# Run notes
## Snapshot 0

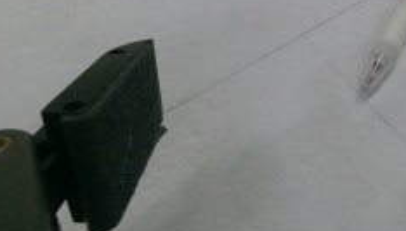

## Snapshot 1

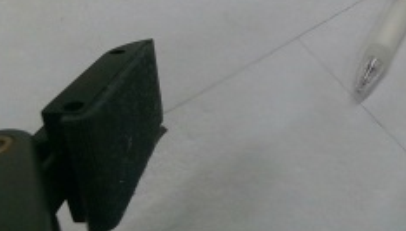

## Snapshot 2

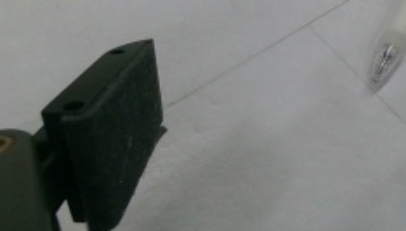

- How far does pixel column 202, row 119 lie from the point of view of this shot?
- 14.2 cm
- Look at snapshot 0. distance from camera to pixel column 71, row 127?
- 7.8 cm
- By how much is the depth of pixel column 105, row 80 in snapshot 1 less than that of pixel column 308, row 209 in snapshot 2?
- 3.6 cm
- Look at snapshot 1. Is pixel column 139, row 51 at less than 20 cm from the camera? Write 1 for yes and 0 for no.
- 1
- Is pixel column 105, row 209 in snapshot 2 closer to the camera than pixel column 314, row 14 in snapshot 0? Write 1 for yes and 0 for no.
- 1
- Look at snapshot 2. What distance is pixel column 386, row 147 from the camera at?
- 13.1 cm
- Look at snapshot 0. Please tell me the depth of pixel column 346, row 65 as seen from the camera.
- 15.7 cm
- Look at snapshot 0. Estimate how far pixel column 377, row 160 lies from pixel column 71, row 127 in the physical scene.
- 10.9 cm
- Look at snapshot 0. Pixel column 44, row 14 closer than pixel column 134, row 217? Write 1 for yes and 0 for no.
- 0
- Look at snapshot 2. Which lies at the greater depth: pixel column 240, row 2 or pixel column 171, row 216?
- pixel column 240, row 2
